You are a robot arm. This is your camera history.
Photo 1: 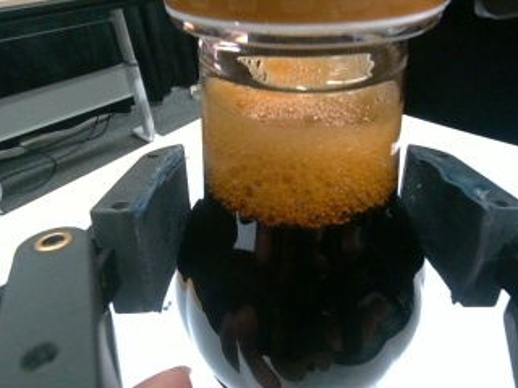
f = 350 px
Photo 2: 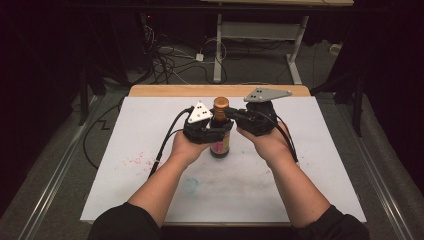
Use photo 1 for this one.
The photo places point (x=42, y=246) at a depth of 0.075 metres.
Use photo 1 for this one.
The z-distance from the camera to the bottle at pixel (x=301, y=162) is 0.078 metres.
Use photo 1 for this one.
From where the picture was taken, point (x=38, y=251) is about 0.073 metres away.
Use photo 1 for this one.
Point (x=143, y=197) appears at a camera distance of 0.083 metres.
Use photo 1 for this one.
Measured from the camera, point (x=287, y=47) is 0.068 metres away.
